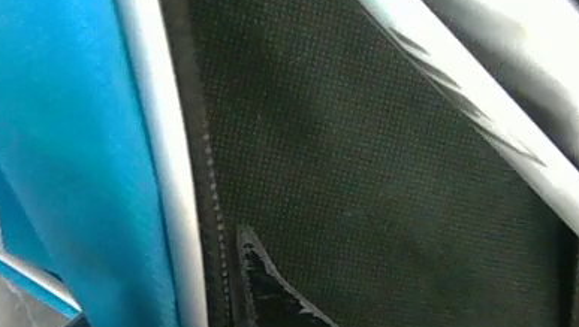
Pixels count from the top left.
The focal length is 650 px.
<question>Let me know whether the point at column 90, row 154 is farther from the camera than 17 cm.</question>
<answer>No</answer>
